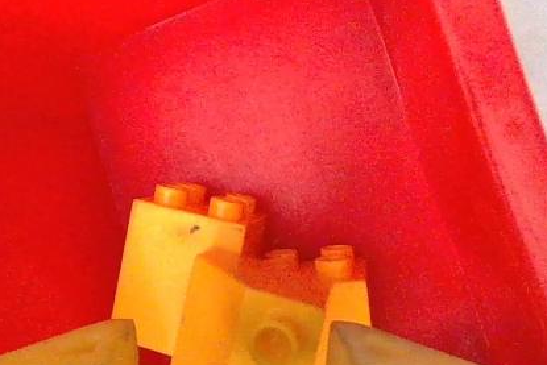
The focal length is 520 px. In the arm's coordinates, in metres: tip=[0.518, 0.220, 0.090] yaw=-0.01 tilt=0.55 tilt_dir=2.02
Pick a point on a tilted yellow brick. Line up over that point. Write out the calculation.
Tilted yellow brick: at (256, 359)
Going straight down, the gripper lands at: (238, 338)
Offset right in the image ≈ 0.003 m
Offset up in the image ≈ -0.004 m
Image right, in the arm's axes = (cos(yaw), sin(yaw)) = (cos(-0.01), sin(-0.01)) = (1.000, -0.010)
Image up, in the arm's axes = (-sin(yaw), cos(yaw)) = (0.010, 1.000)
Move = offset right * image right + offset up * image up = 0.003 * (1.000, -0.010) + (-0.004) * (0.010, 1.000) = (0.003, -0.004) m
Target = tip + move = (0.518, 0.220) + (0.003, -0.004) = (0.521, 0.216) m
Length of the move = sqrt(0.003^2 + (-0.004)^2) = 0.005 m
Lined up before the move (within 0.02 m)? 0.005 < 0.02, so yes
